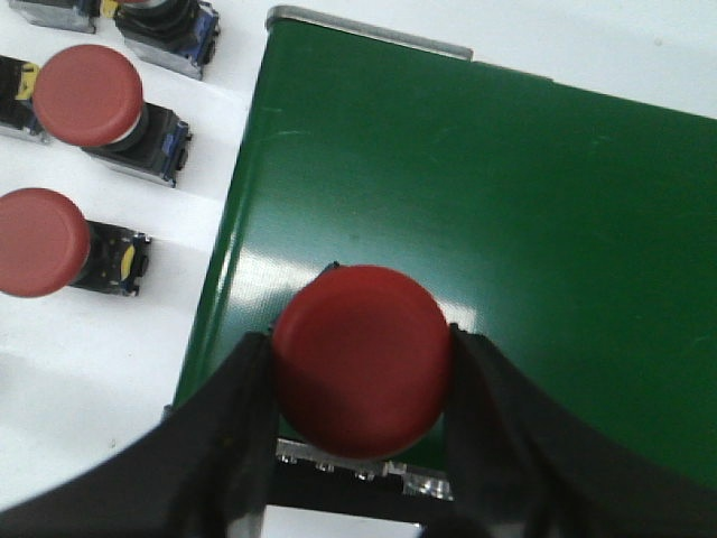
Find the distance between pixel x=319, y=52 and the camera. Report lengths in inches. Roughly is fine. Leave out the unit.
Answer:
8
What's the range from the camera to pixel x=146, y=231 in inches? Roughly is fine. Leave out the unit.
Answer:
10
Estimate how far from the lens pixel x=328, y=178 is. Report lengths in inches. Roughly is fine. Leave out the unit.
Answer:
8
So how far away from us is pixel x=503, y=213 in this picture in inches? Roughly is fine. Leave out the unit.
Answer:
8
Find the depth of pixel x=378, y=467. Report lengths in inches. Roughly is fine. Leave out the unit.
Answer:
8
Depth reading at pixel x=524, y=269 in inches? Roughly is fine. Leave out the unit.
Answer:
8
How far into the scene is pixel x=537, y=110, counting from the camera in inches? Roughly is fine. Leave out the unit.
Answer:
8
